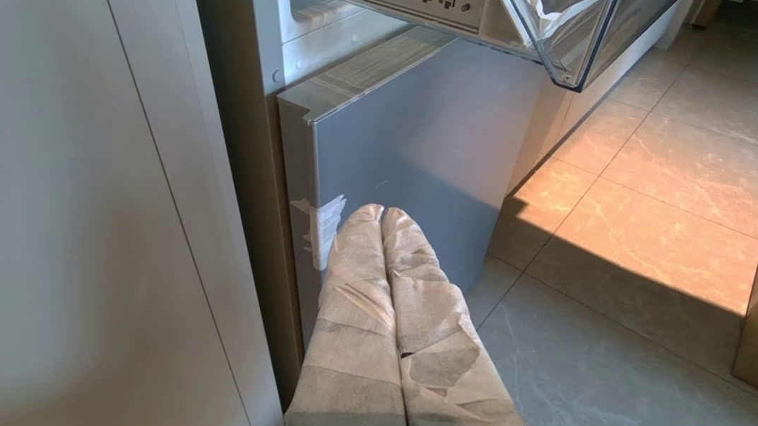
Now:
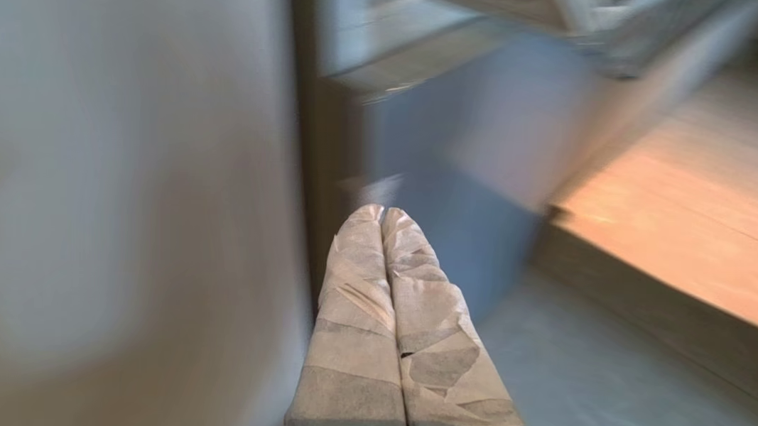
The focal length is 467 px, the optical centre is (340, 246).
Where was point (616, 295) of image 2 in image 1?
[576, 283]
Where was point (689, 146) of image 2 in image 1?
[634, 130]
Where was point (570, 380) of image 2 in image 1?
[539, 372]
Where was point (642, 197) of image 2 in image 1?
[594, 183]
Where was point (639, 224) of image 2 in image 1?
[593, 210]
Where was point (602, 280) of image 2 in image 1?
[562, 269]
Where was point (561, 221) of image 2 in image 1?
[520, 213]
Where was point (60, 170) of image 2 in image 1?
out of view
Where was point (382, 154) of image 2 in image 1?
[328, 172]
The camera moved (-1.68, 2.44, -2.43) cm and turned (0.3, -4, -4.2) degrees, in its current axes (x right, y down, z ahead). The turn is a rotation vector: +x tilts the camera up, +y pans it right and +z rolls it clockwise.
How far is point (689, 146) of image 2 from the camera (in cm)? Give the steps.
In image 1: (634, 130)
Lens distortion: small
With the camera's turn undone = (634, 130) rotated by (-0.3, 4, 4.2) degrees = (689, 151)
Parallax in y = 151 − 146 = 5 px, too small to triangulate
Depth by eye ≈ 173.3 cm
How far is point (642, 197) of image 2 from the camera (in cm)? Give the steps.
In image 1: (594, 183)
Lens distortion: small
With the camera's turn undone = (594, 183) rotated by (-0.3, 4, 4.2) degrees = (642, 204)
Parallax in y = 204 − 197 = 7 px, too small to triangulate
Depth by eye ≈ 153.1 cm
